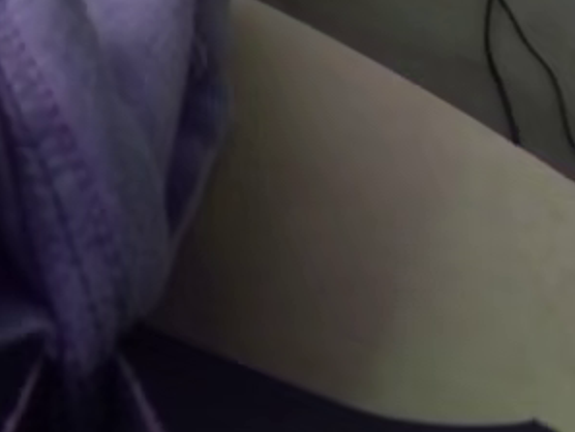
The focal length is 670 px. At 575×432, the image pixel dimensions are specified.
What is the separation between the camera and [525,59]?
1006mm

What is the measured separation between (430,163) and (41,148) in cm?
9.3

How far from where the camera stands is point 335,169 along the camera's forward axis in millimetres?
149

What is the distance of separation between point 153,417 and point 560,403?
12.0 centimetres

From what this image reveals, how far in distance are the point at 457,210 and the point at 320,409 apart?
0.307 ft

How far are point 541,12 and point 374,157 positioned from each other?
100.4 cm

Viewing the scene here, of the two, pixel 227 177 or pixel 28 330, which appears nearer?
pixel 28 330

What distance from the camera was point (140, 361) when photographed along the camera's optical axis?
78mm

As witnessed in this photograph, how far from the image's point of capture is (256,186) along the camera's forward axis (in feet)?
0.489

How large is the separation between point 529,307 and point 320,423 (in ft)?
0.334

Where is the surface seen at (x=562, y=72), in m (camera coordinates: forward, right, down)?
(1.005, 0.461, -0.213)

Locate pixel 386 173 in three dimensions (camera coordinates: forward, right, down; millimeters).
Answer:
(148, 22, -9)

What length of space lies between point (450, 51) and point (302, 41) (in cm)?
92.0

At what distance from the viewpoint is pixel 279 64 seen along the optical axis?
0.150m

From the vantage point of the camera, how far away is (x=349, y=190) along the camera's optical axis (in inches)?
5.84

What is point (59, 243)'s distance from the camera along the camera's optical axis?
8.1 centimetres

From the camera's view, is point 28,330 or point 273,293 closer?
point 28,330

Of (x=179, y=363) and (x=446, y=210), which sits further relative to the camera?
(x=446, y=210)

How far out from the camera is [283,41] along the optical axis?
150 millimetres

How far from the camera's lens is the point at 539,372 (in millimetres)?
145

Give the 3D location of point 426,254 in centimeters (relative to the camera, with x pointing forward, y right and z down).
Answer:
(14.7, 3.2, 0.9)
